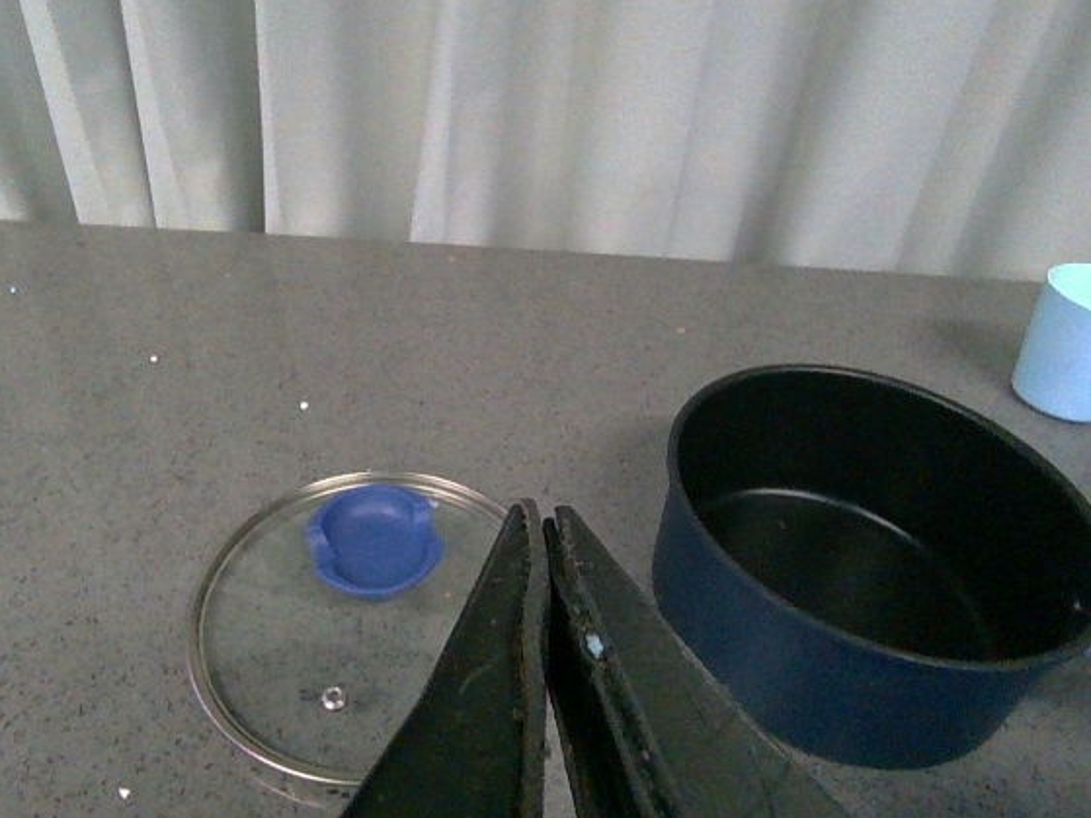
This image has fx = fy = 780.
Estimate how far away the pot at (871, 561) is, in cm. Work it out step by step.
Physical size: about 17.1 cm
Edges: (851, 761), (901, 382)
Size in pixels = sqrt((901 - 851)^2 + (761 - 382)^2) = 382 px
Depth = focal length * physical size / size in pixels = 780 * 17.1 / 382 = 34.9 cm
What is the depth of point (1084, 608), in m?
0.288
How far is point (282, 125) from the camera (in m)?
0.617
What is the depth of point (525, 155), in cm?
64.8
